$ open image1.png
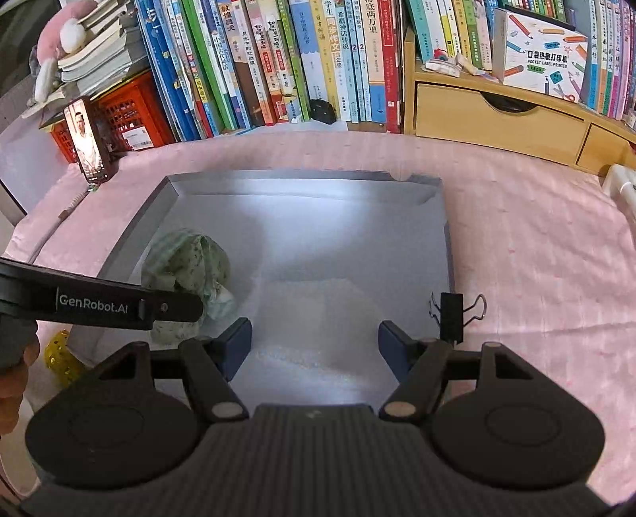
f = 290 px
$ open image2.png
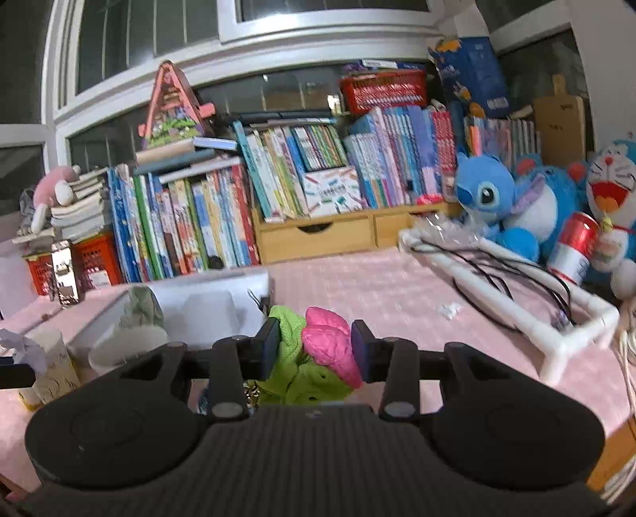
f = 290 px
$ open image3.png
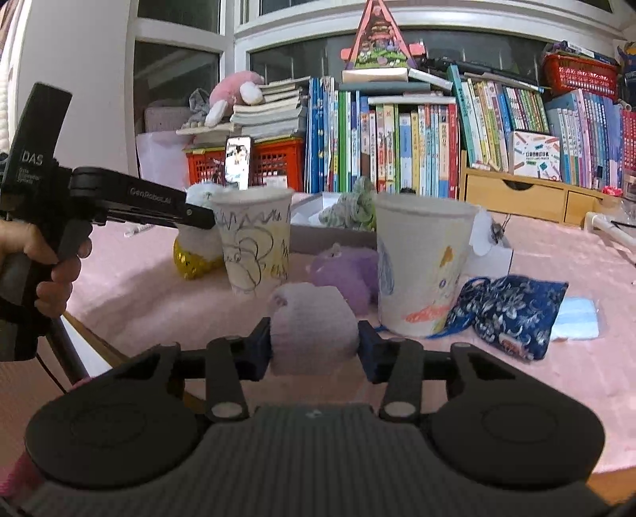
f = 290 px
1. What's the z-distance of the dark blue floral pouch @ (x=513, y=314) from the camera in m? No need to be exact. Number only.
0.16
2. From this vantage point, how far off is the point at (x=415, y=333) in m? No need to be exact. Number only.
0.19
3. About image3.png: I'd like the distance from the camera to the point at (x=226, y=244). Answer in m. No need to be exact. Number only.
0.24
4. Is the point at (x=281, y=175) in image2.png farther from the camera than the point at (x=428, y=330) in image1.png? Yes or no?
yes
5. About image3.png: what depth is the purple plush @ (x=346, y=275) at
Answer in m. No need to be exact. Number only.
0.23
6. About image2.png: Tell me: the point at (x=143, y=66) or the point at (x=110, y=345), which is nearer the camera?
point at (x=110, y=345)
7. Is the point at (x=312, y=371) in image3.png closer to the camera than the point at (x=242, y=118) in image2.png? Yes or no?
yes
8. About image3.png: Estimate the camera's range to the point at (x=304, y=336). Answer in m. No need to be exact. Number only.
0.11
